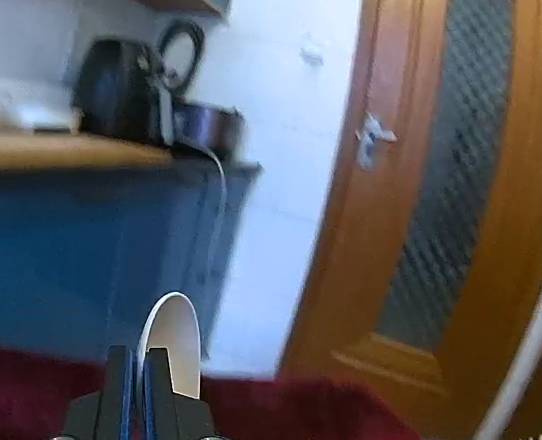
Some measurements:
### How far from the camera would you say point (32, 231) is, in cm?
62.8 centimetres

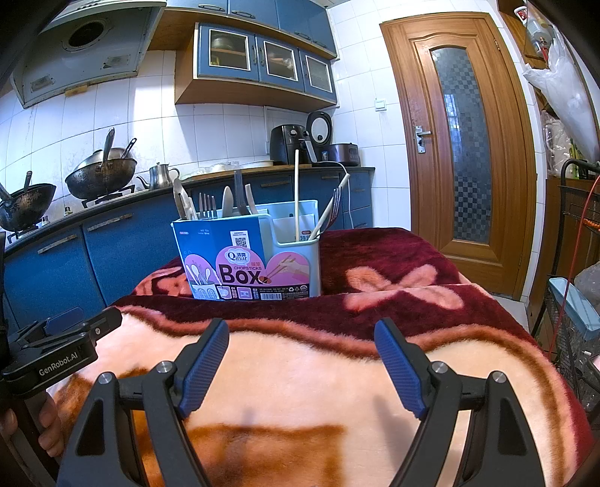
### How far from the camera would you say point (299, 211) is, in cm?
29.7 centimetres

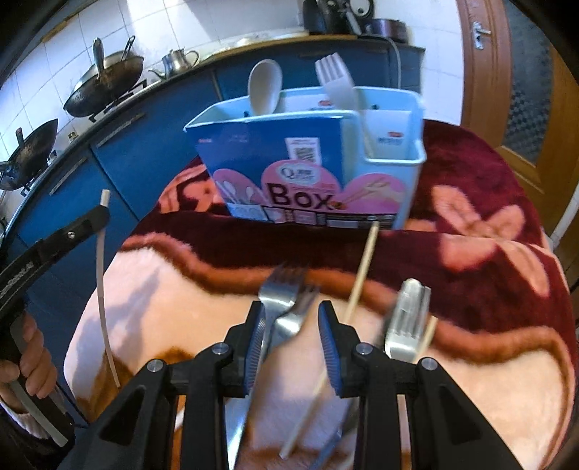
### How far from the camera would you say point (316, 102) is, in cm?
15.9 centimetres

